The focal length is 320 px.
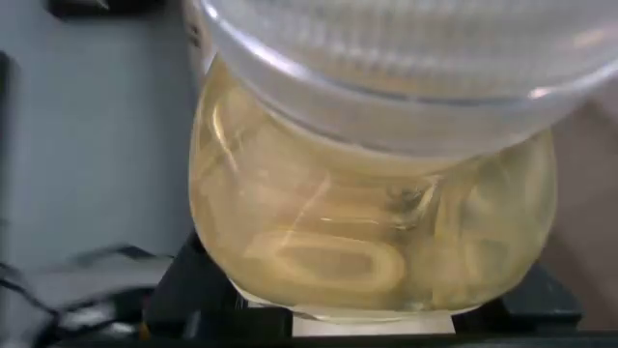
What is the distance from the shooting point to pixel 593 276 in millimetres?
411

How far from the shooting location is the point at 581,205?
41.6 centimetres

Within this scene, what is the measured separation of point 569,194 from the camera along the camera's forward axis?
42.9cm

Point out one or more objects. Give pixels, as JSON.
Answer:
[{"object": "bottle", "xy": [372, 222]}, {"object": "cap", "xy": [387, 58]}]

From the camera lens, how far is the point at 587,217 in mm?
411
